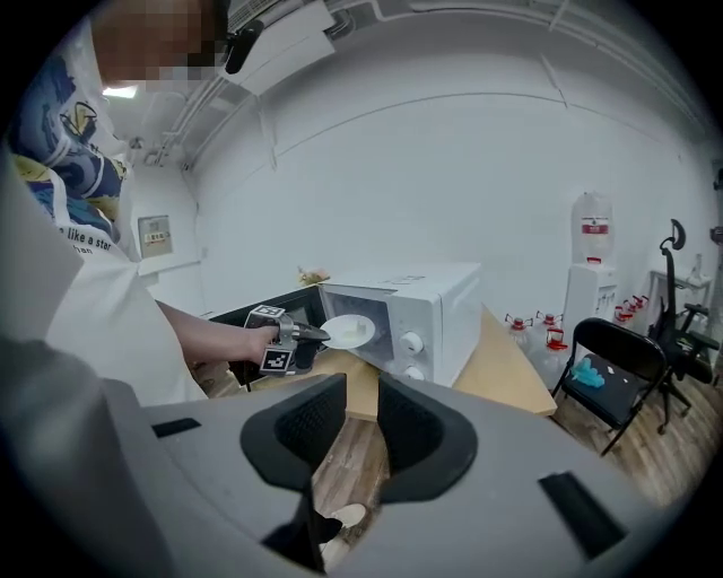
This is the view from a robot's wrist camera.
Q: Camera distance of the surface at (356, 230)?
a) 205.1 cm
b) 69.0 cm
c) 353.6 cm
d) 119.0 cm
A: d) 119.0 cm
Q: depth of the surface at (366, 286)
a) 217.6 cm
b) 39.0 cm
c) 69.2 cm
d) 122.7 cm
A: b) 39.0 cm
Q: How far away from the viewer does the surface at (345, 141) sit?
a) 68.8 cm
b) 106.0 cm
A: b) 106.0 cm
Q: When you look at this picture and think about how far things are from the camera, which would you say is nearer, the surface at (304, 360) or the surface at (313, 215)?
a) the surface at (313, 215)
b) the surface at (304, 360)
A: b) the surface at (304, 360)
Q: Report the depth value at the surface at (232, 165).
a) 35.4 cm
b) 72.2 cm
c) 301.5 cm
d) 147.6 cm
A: d) 147.6 cm
